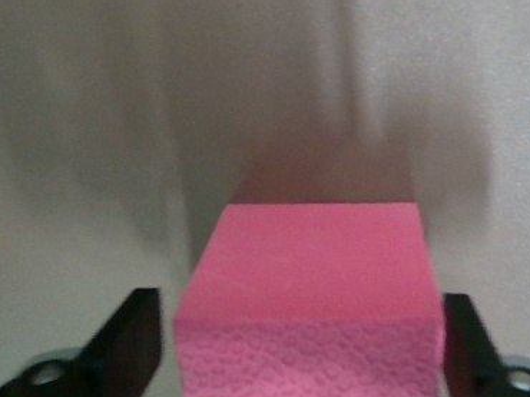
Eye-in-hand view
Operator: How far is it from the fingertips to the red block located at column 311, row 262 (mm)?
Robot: My estimate: 41 mm.
